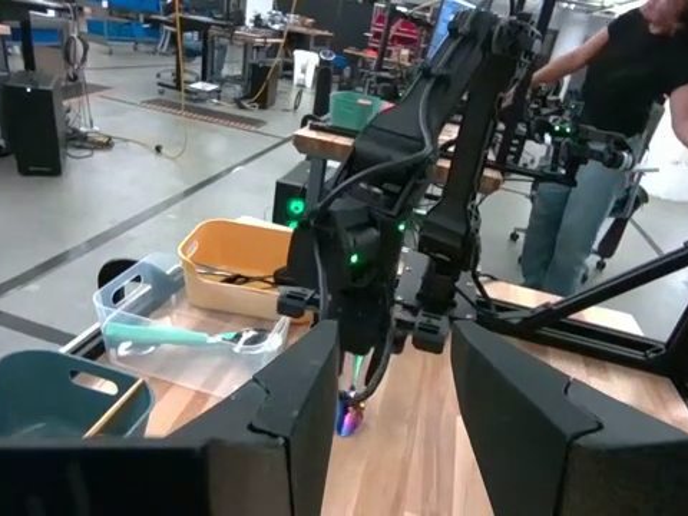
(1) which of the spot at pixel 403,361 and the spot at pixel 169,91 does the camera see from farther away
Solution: The spot at pixel 169,91.
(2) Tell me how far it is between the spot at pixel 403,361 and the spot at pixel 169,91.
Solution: 6.15m.
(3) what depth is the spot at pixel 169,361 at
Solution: 0.52m.
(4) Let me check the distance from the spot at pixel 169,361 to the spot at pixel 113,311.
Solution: 0.08m.
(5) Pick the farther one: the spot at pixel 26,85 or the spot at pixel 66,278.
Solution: The spot at pixel 26,85.
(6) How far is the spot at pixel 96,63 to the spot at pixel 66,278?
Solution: 5.09m.
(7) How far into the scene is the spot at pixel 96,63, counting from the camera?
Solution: 6.08m.
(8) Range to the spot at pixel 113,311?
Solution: 0.51m.
